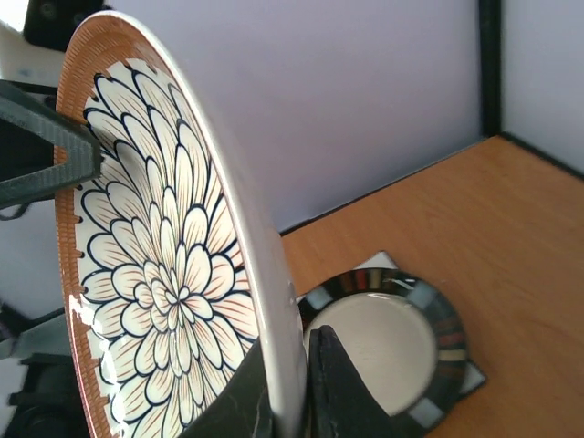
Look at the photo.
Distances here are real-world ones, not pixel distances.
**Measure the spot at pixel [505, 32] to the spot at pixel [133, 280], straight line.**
654 millimetres

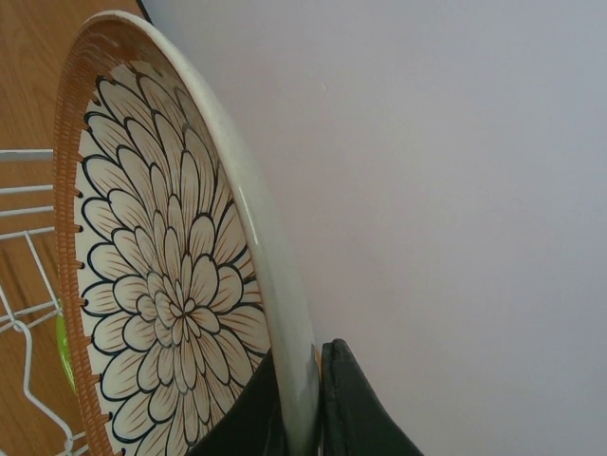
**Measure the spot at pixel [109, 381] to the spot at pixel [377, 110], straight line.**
373 millimetres

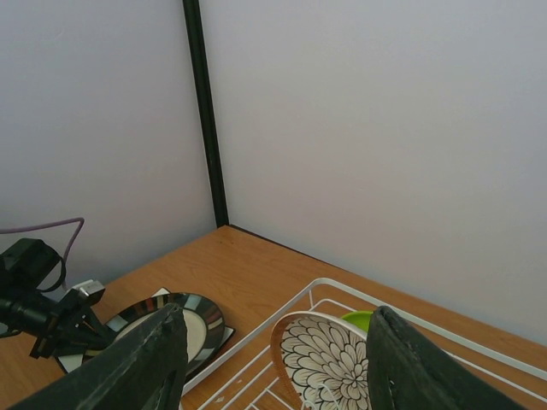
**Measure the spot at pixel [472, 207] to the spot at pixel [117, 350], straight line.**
583 millimetres

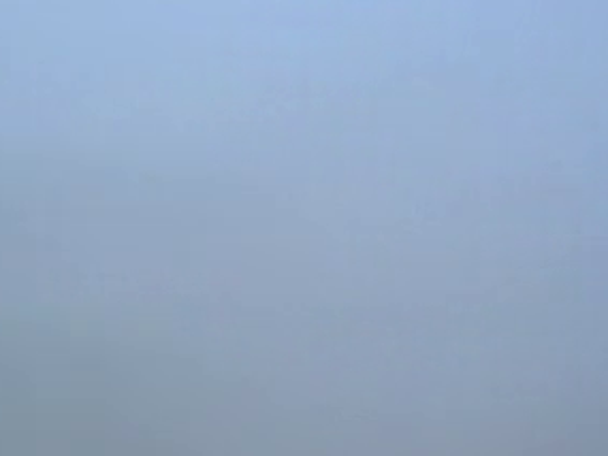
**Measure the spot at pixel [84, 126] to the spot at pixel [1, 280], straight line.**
108 millimetres

